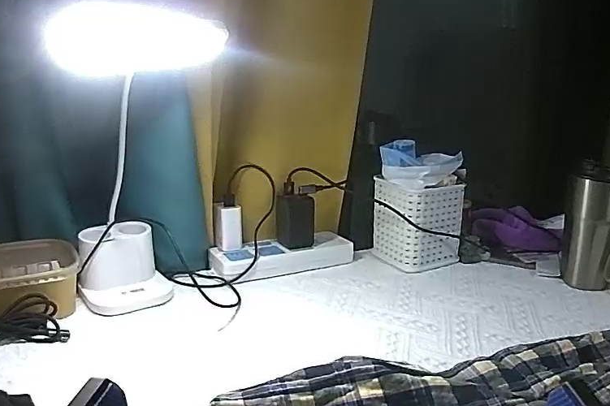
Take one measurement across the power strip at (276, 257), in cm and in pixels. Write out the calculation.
Actual size ≈ 19.6 cm
Endpoints: (209, 266), (353, 247)
Size in the image = √((353 - 209)² + (266 - 247)²) = 145 px
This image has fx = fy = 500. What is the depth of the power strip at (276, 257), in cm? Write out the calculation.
Distance = focal length × actual size / size in the image = 500 × 19.6 / 145 = 67.6 cm
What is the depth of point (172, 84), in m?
0.475
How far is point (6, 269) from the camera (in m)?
0.436
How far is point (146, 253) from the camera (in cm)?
55.5
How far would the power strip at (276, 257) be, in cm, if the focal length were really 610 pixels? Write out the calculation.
Distance = focal length × actual size / size in the image = 610 × 19.6 / 145 = 82.5 cm
